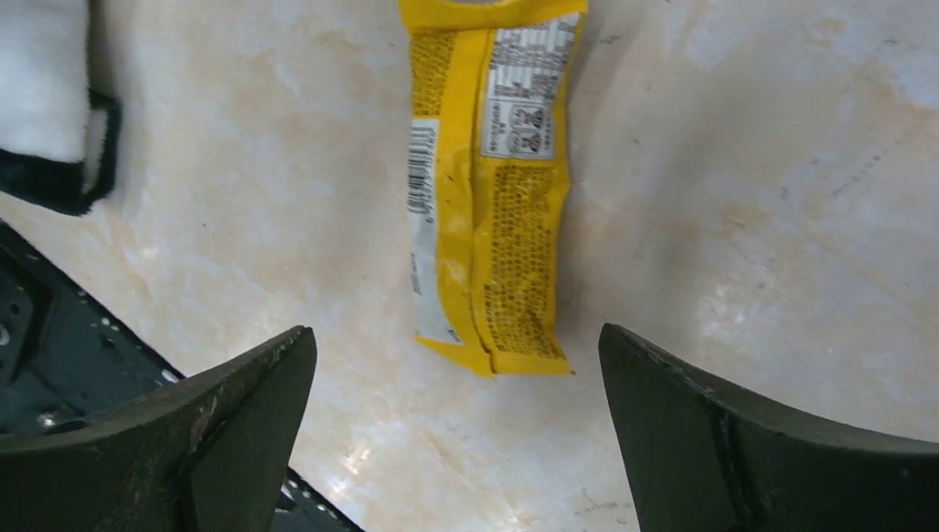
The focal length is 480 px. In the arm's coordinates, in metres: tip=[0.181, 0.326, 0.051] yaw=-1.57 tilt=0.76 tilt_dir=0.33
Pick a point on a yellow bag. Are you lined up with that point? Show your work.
Yellow bag: pixel (487, 211)
Spot straight below the gripper: (470, 323)
Error right in the image ≈ 0.006 m
Error up in the image ≈ 0.038 m
Image right, in the arm's axes = (cos(yaw), sin(yaw)) = (cos(-1.57), sin(-1.57)) = (0.001, -1.000)
Image up, in the arm's axes = (-sin(yaw), cos(yaw)) = (1.000, 0.001)
Move = error right · image right + error up · image up = 0.006 · (0.001, -1.000) + 0.038 · (1.000, 0.001) = (0.038, -0.006) m
New position = tip + move = (0.181, 0.326) + (0.038, -0.006) = (0.219, 0.320) m
Length of the move = √(0.038² + (-0.006)²) = 0.038 m
Lined up (within 0.02 m)? 0.038 ≥ 0.02, so no
